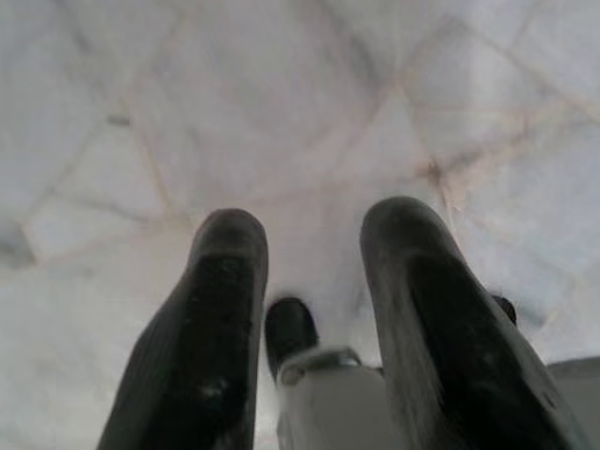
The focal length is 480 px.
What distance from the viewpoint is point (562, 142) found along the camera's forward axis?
0.71 m

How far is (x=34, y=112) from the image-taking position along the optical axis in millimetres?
659

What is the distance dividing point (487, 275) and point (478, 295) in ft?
2.12

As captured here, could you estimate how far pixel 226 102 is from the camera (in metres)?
0.67

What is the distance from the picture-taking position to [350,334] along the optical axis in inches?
26.26

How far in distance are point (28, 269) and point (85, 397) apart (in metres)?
0.20

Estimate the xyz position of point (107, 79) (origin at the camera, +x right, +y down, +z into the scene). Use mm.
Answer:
(-280, -211, 666)

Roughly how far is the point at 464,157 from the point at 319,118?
22.2 cm

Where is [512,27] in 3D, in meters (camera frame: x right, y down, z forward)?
(0.324, -0.303, 0.720)

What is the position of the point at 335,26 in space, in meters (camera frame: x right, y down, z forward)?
(0.052, -0.296, 0.693)

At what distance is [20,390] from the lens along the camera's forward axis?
644 mm

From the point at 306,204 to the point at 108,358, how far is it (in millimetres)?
351

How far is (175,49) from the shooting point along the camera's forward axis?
0.68 metres

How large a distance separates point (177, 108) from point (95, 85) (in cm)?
12.4

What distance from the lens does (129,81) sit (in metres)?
0.67

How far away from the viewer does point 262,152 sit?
26.51 inches

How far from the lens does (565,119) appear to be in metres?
0.72

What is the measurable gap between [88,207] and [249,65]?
0.31 meters
